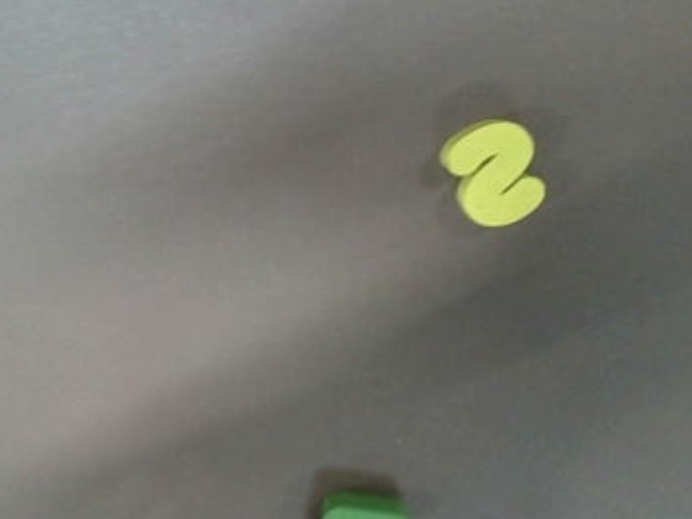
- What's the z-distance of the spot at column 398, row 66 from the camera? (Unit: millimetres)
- I'd estimate 183 mm.
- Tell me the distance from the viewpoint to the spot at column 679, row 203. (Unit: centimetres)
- I'd estimate 19.9 cm.
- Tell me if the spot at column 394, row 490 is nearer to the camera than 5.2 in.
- no
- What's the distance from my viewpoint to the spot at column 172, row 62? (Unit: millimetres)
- Around 178 mm.
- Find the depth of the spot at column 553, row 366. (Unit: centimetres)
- Roughly 20.9 cm from the viewpoint.
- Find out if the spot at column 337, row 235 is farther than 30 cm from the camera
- no
